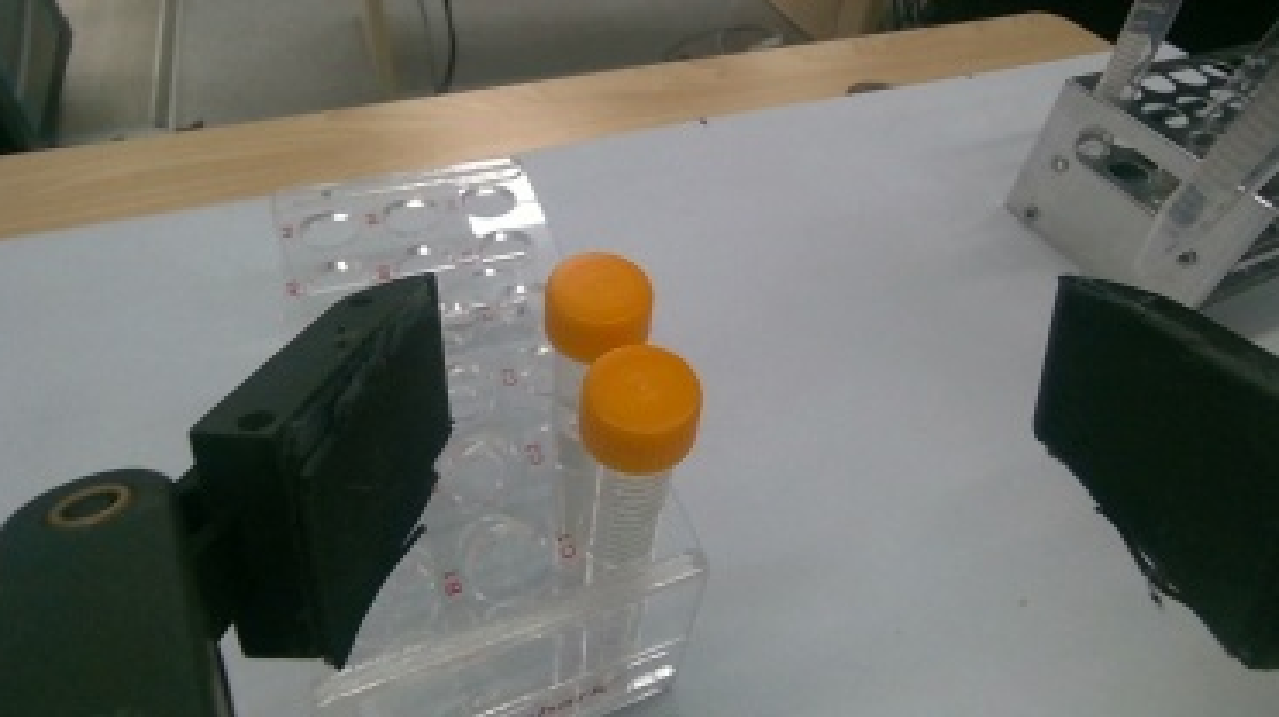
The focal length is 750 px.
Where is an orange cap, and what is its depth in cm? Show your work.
Position in the image: (642, 384)
Opposite edges: (641, 346), (641, 473)
Size in the image = 473 - 346 = 127 px
Physical size ~ 2.2 cm
Distance from the camera = focal length * physical size / size in the image = 750 * 2.2 / 127 = 13.0 cm
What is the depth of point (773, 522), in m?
0.246
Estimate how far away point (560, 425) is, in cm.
16.7
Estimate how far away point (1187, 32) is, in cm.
106.2
